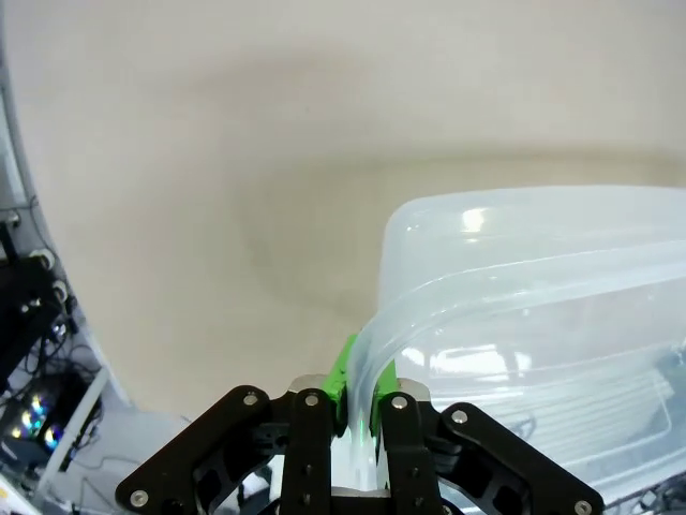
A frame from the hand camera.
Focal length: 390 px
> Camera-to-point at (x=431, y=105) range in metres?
0.242
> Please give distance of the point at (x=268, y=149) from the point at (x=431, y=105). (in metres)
0.113
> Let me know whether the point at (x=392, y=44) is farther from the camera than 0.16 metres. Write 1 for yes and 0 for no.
1
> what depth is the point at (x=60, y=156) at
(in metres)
0.213
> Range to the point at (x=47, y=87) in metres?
0.195
